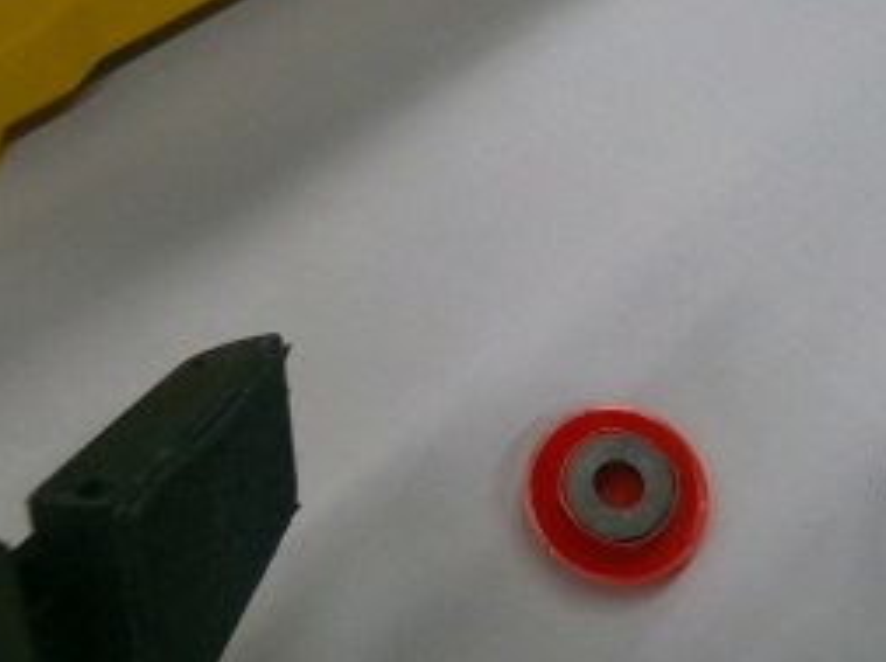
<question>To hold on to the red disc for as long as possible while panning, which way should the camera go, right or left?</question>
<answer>right</answer>
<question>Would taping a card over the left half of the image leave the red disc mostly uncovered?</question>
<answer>yes</answer>
